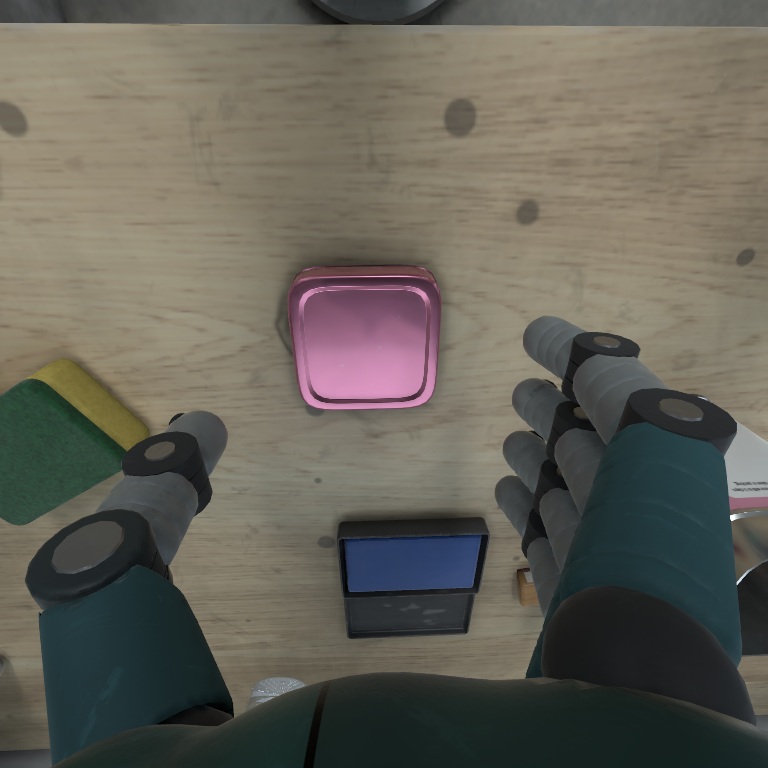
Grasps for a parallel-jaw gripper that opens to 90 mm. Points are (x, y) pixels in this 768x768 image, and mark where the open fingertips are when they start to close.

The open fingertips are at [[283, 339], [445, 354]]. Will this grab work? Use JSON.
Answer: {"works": true}

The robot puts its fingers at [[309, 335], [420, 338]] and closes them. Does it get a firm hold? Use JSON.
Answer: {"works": false, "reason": "too_narrow"}

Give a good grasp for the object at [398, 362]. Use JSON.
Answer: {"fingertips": [[282, 337], [447, 335]]}

